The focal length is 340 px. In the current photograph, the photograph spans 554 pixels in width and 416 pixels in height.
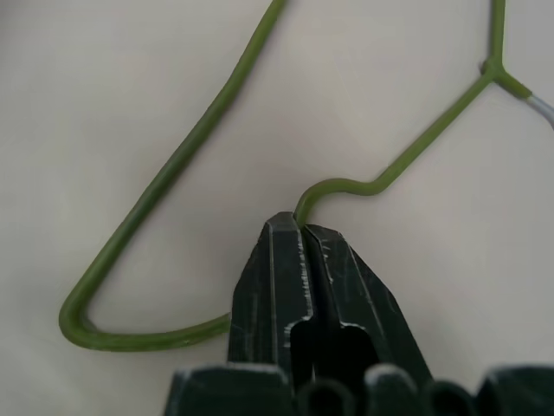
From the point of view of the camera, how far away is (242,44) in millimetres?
110

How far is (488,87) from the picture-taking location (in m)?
0.133

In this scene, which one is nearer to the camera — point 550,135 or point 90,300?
point 90,300

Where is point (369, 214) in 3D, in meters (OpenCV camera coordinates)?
(0.031, 0.002, 0.111)

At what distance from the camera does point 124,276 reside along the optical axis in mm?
94

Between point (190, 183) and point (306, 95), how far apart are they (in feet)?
0.158

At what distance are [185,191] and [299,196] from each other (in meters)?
0.035

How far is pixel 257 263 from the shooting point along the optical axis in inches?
2.75

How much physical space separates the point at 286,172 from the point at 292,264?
4.7cm

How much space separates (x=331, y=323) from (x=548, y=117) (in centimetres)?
14.2

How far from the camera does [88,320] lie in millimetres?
89

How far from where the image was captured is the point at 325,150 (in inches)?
4.42

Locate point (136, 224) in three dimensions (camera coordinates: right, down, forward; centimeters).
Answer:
(-3.8, 0.5, 9.6)

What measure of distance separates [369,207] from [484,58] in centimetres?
8.2

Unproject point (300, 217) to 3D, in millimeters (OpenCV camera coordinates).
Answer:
(9, 3, 106)

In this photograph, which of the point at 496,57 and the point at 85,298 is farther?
the point at 496,57

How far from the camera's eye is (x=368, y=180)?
11.4 centimetres

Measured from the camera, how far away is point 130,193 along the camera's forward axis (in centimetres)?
9.7

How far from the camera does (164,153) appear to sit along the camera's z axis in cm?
10.0

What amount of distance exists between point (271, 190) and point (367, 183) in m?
0.032
